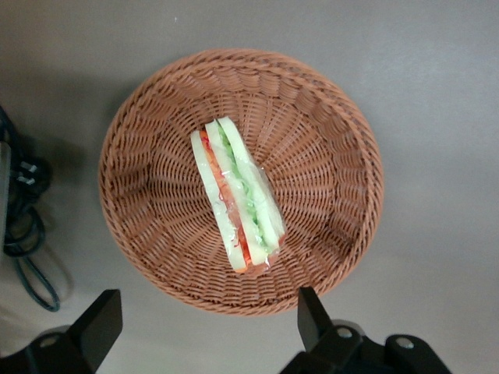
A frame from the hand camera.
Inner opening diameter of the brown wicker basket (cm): 27.3 centimetres
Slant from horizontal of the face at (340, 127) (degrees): 63°
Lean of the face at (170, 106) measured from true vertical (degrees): 31°
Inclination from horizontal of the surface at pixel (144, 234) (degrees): 59°
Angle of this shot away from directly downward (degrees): 20°
